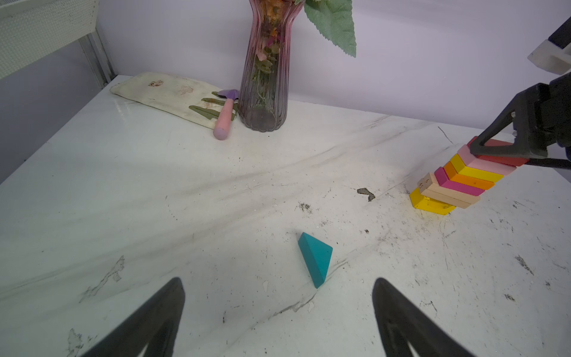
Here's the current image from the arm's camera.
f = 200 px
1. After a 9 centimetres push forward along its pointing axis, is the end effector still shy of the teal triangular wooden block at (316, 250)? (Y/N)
Y
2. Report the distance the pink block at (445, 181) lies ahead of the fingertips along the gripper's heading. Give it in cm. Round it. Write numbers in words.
twenty centimetres
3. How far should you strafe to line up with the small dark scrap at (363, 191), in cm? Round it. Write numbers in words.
right: fifteen centimetres
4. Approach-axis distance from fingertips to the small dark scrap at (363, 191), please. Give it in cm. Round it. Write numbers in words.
twenty-four centimetres
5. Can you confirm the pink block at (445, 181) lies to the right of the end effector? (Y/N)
Y
